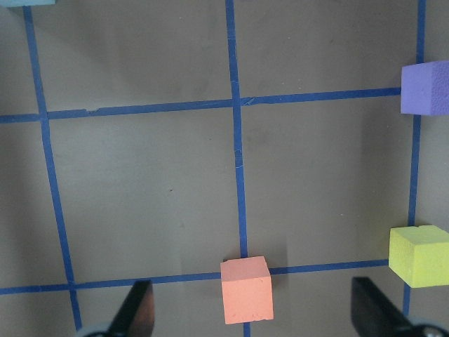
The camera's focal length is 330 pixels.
Along the gripper's pointing direction, would the orange cube @ (x=245, y=276) lie beyond a 10 centimetres advance?
(a) Yes (b) No
a

